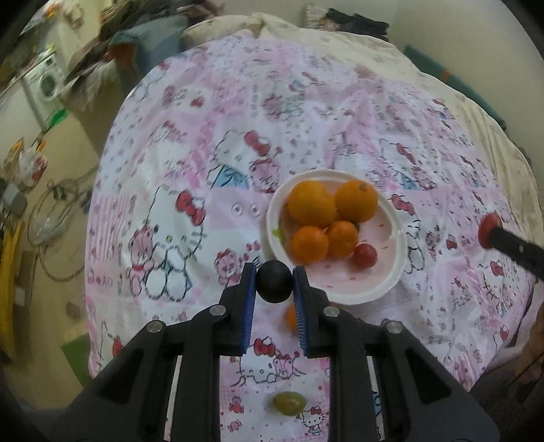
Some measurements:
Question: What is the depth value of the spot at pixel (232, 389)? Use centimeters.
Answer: The depth is 15.4 cm.

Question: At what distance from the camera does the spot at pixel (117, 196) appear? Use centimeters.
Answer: Roughly 25.5 cm from the viewpoint.

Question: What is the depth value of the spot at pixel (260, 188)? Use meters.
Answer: Roughly 0.288 m from the viewpoint.

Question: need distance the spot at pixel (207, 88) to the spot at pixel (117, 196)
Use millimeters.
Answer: Around 279 mm, point to point.

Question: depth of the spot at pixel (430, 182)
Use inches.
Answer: I'd estimate 13.1 in.

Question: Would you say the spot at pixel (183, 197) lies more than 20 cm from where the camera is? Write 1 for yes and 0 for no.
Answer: 1

